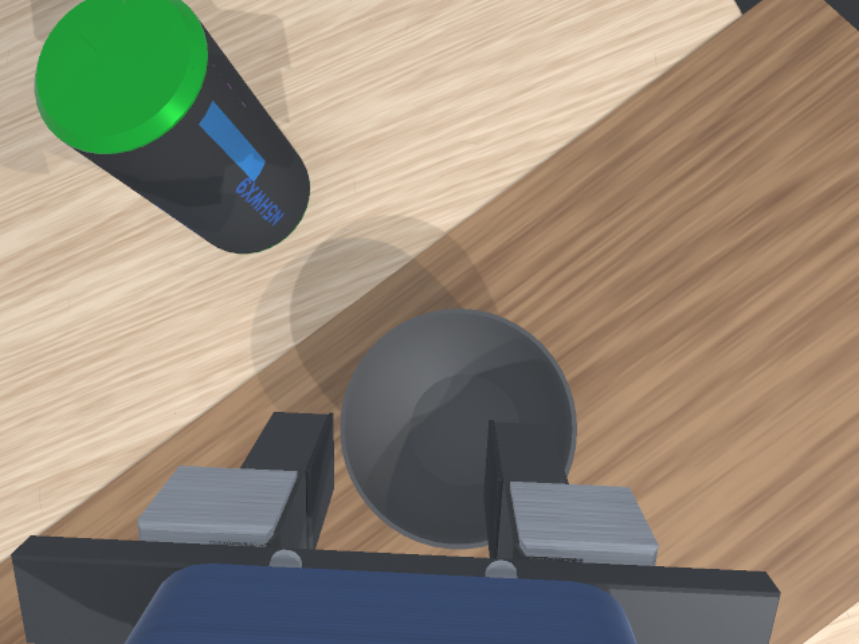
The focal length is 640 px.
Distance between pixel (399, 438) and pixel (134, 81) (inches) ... 7.0
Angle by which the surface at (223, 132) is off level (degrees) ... 90
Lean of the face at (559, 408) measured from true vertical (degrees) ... 20
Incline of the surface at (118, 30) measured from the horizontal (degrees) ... 0
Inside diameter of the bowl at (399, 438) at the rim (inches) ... 3.6
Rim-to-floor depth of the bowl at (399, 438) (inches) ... 1.6
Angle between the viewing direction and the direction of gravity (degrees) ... 14
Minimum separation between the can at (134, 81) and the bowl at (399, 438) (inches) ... 3.4
